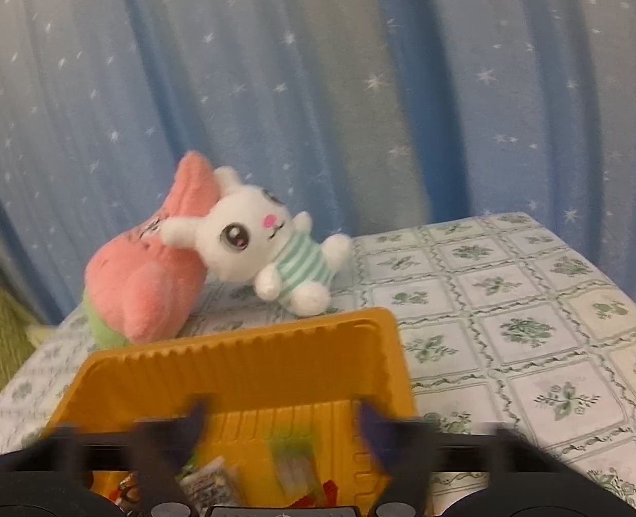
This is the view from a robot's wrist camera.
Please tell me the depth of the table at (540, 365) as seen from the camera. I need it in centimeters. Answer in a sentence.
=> The distance from the camera to the table at (540, 365) is 27.1 cm.
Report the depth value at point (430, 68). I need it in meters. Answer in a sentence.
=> The z-distance from the camera to point (430, 68) is 0.553 m.
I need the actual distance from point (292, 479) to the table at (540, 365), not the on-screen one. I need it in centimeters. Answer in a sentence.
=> The real-world distance between point (292, 479) and the table at (540, 365) is approximately 21.7 cm.
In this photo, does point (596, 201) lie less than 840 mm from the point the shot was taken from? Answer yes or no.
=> yes
